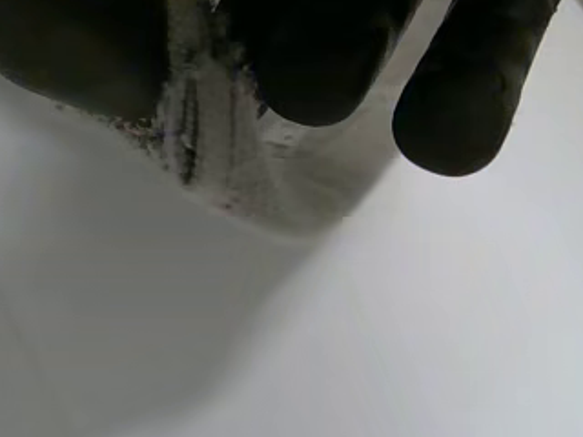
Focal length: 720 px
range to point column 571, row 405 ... 37.6 cm
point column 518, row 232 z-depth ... 40.6 cm
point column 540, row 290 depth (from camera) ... 39.7 cm
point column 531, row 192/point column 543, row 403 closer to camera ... point column 543, row 403
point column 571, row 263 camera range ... 41.8 cm
